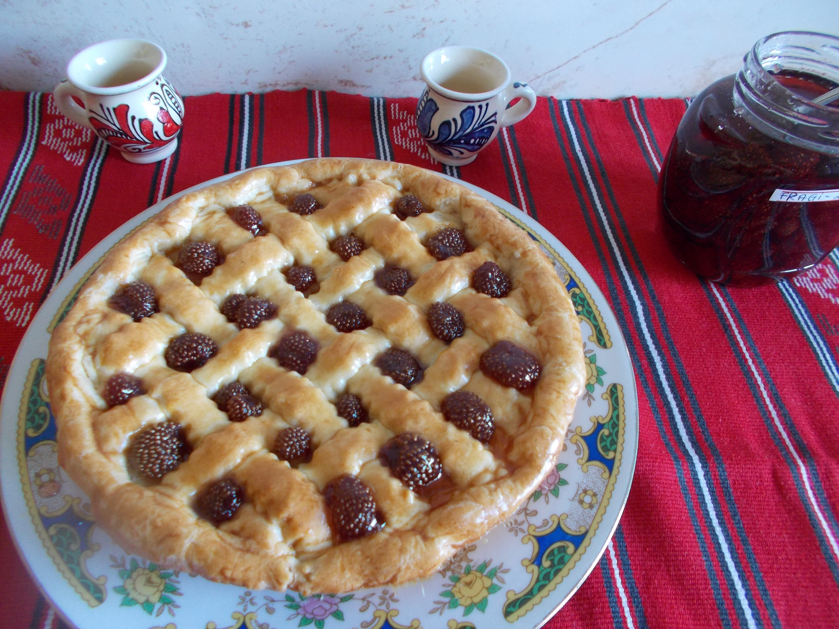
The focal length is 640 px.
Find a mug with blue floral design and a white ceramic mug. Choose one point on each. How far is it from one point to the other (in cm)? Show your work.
Mug with blue floral design: pixel (467, 102), depth ≈ 38.2 cm
White ceramic mug: pixel (124, 98), depth ≈ 36.5 cm
Offset in the image plane ≈ 19.8 cm
Depth offset = 38.2 - 36.5 = 1.7 cm
Total distance = √(offset in the image plane² + depth offset²) = √(19.8² + 1.7²) = 19.9 cm
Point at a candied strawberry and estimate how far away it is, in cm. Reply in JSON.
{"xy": [352, 508], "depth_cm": 24.5}
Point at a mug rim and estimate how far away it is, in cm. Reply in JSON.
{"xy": [115, 88], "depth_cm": 35.7}
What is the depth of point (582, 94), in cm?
50.2
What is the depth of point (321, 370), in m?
0.282
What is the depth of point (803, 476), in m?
0.315
